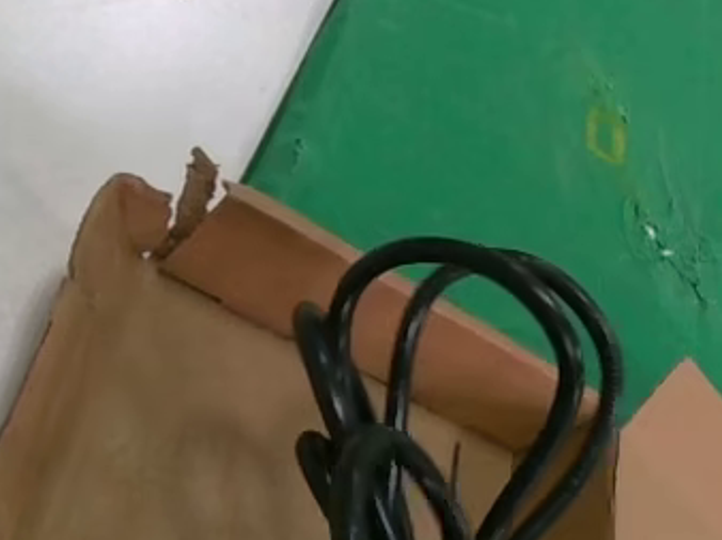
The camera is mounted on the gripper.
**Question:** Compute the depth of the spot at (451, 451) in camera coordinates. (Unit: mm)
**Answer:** about 331 millimetres

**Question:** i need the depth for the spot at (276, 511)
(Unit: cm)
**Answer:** about 27.7 centimetres

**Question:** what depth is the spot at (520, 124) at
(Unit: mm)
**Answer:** about 452 millimetres

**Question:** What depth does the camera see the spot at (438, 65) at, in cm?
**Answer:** about 43.0 centimetres

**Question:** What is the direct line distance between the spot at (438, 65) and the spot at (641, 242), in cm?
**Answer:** about 15.6 centimetres

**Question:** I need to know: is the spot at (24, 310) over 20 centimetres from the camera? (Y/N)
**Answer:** Y

